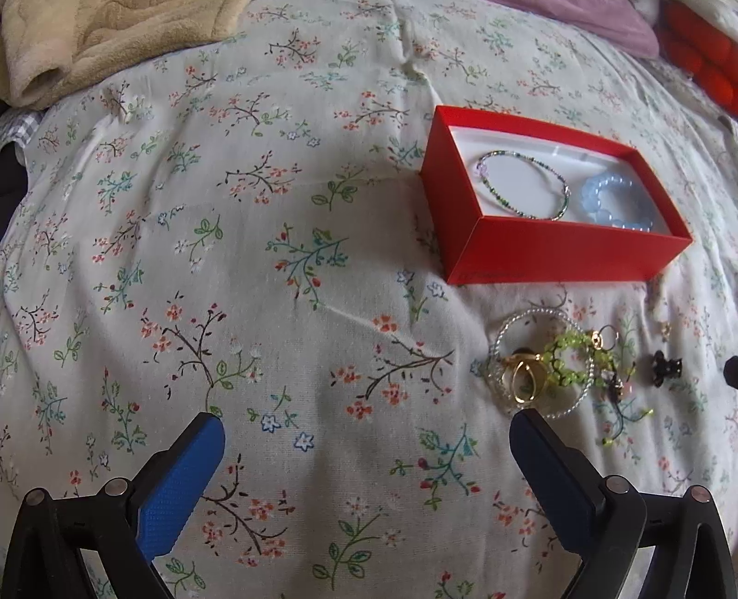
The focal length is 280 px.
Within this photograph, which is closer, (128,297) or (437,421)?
(437,421)

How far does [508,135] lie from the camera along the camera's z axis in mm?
190

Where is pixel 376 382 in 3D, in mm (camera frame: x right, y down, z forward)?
(3, 35, 162)

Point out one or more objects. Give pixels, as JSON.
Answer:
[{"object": "lime-green beaded strand", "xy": [570, 362]}, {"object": "clear beaded ring-shaped bracelet", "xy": [542, 364]}]

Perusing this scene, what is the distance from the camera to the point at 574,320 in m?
0.183

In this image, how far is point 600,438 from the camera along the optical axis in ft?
0.505

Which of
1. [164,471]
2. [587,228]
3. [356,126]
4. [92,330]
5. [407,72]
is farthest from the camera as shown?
[407,72]

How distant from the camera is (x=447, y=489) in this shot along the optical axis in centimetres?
14.1

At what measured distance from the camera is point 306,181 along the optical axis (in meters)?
0.208

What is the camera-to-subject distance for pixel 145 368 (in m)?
0.159

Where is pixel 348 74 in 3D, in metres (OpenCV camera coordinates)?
(-0.021, -0.227, 0.269)

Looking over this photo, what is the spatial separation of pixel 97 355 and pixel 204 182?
0.462 feet

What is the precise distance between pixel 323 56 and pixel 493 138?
0.717 ft

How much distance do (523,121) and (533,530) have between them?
245 millimetres

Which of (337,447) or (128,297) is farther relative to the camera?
(128,297)

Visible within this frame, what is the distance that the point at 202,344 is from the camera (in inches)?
6.52

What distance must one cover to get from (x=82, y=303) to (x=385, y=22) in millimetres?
398

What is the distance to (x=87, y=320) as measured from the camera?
173 millimetres
